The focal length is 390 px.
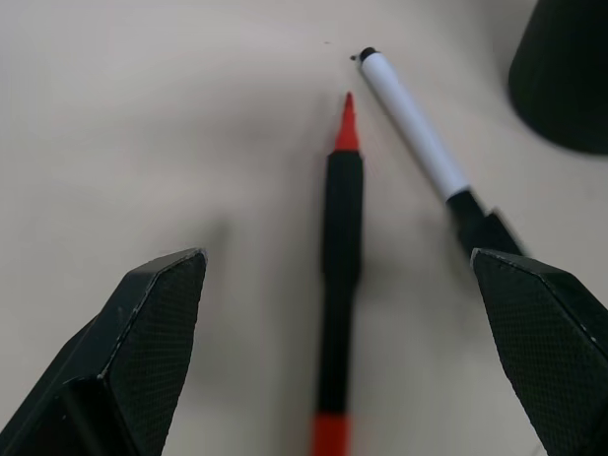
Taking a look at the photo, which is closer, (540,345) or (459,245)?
(540,345)

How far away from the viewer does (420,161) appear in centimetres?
14.0

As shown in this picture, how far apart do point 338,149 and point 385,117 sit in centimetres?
2.4

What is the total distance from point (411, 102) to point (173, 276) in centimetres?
11.0

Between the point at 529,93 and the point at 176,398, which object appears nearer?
the point at 176,398

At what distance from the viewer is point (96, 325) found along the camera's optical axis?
6.4 centimetres

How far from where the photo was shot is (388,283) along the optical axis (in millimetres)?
122

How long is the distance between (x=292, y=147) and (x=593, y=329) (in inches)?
4.22

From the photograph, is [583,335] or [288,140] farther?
[288,140]

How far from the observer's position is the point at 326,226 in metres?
0.130

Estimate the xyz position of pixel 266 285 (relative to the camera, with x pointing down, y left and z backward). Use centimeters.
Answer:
(1.8, 1.2, -12.4)

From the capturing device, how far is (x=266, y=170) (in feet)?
0.463

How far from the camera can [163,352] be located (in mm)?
73

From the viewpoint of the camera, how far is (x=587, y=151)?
14.2 cm

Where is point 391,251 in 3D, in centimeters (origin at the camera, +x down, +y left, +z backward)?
(0.8, -2.8, -12.7)

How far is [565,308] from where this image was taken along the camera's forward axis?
6.7 centimetres

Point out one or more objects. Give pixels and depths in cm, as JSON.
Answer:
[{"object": "black cap", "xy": [490, 232], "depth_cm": 12.1}]

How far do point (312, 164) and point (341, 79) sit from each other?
0.135ft
